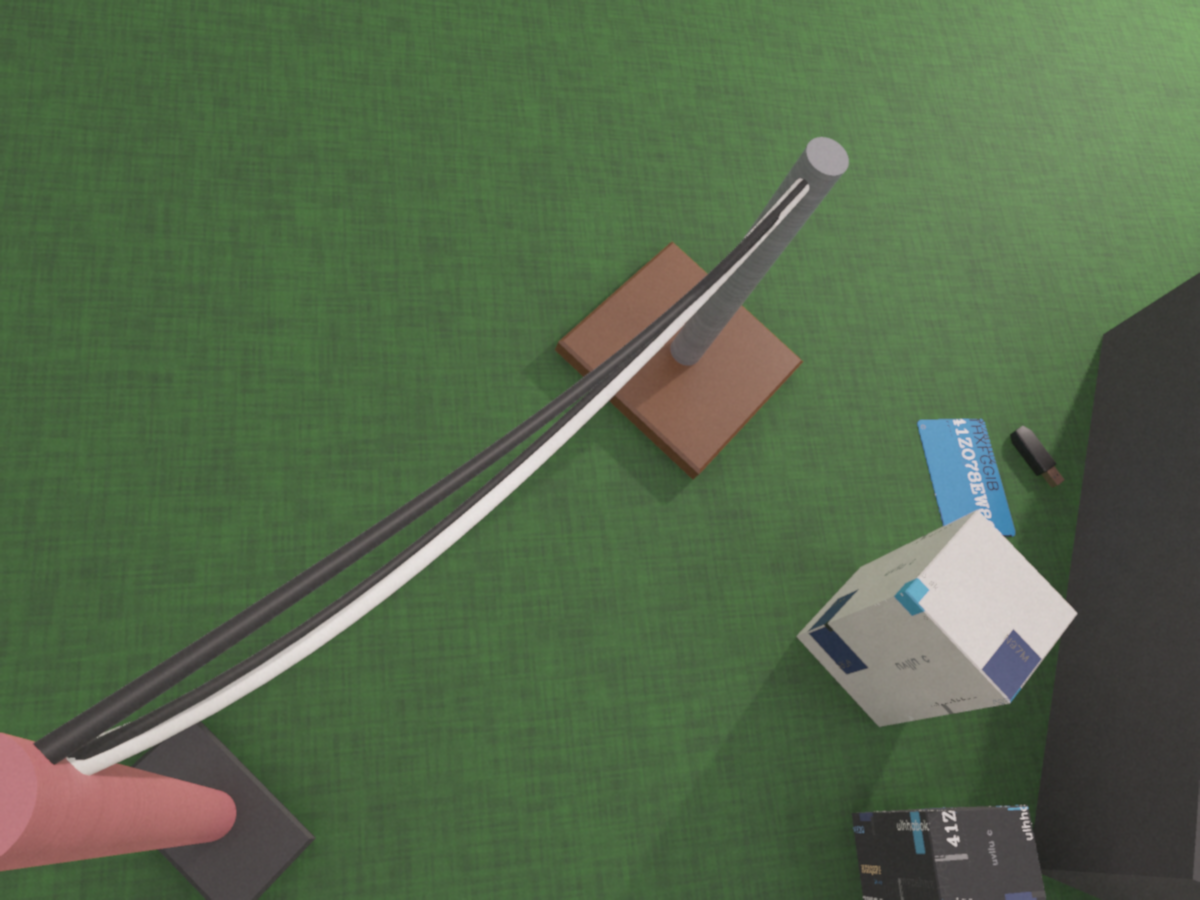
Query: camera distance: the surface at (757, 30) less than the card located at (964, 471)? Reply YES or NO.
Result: NO
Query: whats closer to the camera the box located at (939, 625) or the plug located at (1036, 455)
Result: The box
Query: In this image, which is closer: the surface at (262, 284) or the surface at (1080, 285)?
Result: The surface at (262, 284)
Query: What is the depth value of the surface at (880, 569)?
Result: 55.0 cm
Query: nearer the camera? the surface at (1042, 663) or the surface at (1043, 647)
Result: The surface at (1043, 647)
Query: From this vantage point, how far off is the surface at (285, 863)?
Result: 45.1 cm
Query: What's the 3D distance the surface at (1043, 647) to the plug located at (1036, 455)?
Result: 22.4 cm
